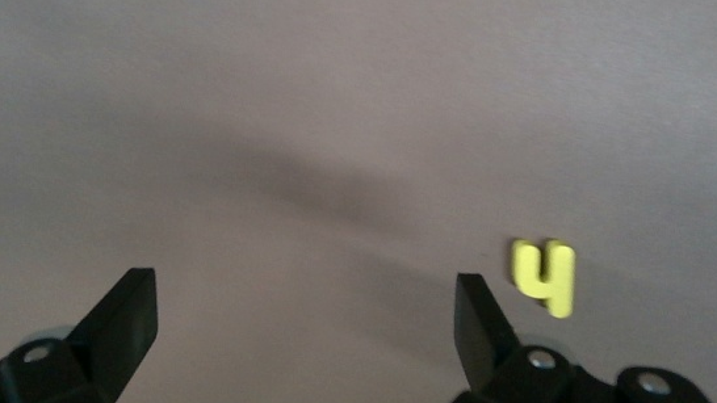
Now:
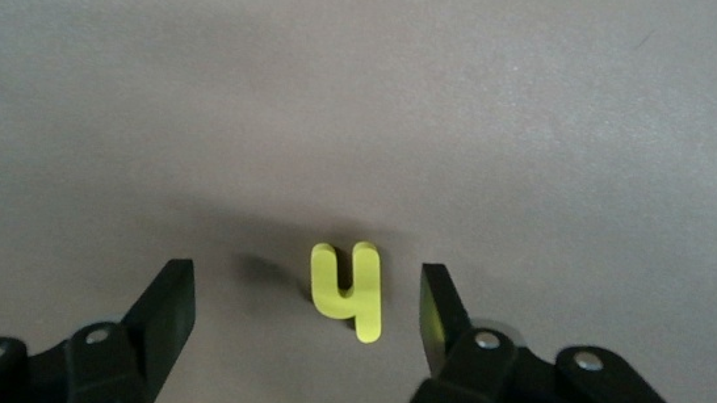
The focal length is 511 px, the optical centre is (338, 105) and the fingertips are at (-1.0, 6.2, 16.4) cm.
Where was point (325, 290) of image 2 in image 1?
[528, 276]
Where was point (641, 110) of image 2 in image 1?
out of view
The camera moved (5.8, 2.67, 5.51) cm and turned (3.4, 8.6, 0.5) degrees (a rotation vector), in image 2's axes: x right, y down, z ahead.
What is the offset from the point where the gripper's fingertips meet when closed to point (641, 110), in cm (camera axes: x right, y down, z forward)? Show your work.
Same point in image 1: out of view, so can't triangulate
Depth by eye ≈ 17.8 cm
Right of the camera = (x − centre x) × depth / focal length = (641 − 338) × 17.8 / 511 = 10.6 cm
Down from the camera = (y − centre y) × depth / focal length = (110 − 105) × 17.8 / 511 = 0.2 cm
Offset = (right, down, depth) − fingertips = (10.6, 0.2, 17.8) − (-1.0, 6.2, 16.4) = (11.6, -6.0, 1.4) cm
Between the fingers? no
